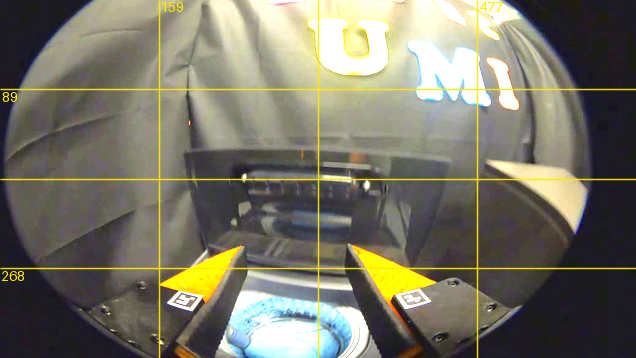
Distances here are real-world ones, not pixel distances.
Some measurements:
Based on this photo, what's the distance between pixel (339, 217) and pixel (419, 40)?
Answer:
0.877 meters
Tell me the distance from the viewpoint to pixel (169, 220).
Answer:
0.538 meters
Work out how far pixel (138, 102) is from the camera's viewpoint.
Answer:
0.377 meters
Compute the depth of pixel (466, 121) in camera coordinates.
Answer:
0.632 meters
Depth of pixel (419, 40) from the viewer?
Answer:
0.557 meters
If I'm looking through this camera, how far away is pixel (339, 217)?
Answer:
0.242 meters
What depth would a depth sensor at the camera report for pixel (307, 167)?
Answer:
0.228 meters
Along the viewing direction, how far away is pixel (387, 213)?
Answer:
0.235 meters
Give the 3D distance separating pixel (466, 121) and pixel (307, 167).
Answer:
0.793 meters
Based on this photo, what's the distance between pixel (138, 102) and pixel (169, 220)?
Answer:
0.464 meters
